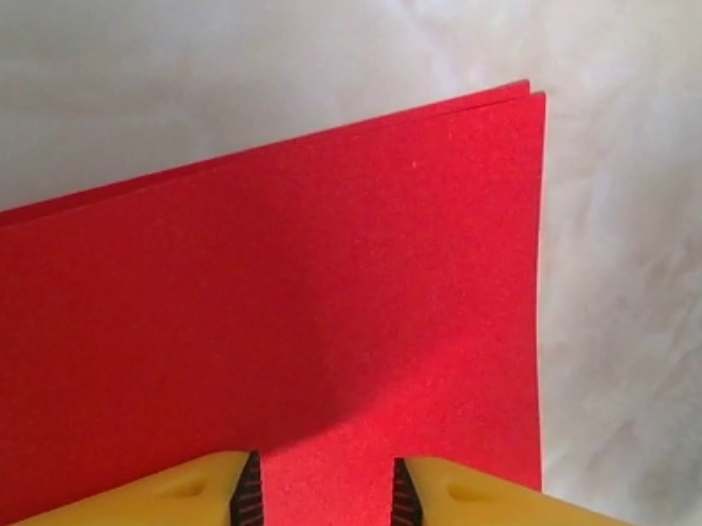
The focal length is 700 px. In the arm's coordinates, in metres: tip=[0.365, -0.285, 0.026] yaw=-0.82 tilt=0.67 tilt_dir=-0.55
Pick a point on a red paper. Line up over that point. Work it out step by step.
Red paper: at (312, 301)
Spot straight below the gripper: (292, 458)
Gap right in the image ~ 0.003 m
Gap up in the image ~ 0.024 m
Image right, in the arm's axes = (cos(yaw), sin(yaw)) = (cos(-0.82), sin(-0.82)) = (0.682, -0.731)
Image up, in the arm's axes = (-sin(yaw), cos(yaw)) = (0.731, 0.682)
Move = gap right * image right + gap up * image up = 0.003 * (0.682, -0.731) + 0.024 * (0.731, 0.682) = (0.020, 0.014) m
New position = tip + move = (0.365, -0.285) + (0.020, 0.014) = (0.385, -0.271) m
Distance to move = sqrt(0.020**2 + 0.014**2) = 0.024 m
Lined up before moving (within 0.02 m)? 0.024 >= 0.02, so no
